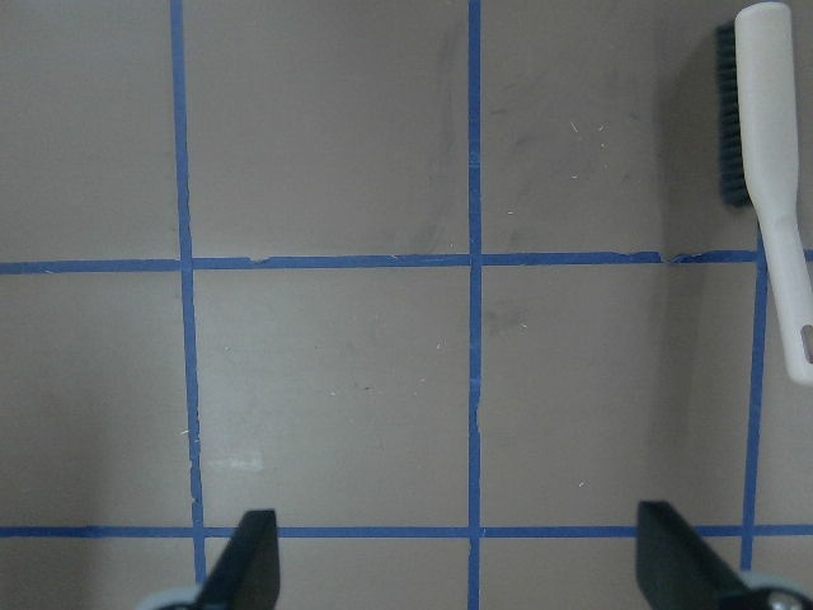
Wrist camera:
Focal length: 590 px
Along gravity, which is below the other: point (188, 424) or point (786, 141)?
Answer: point (188, 424)
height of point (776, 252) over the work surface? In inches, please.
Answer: about 2.2 inches
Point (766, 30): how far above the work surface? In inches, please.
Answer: about 2.0 inches
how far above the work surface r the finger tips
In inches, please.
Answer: about 13.3 inches
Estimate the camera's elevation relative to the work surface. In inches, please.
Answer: about 19.3 inches
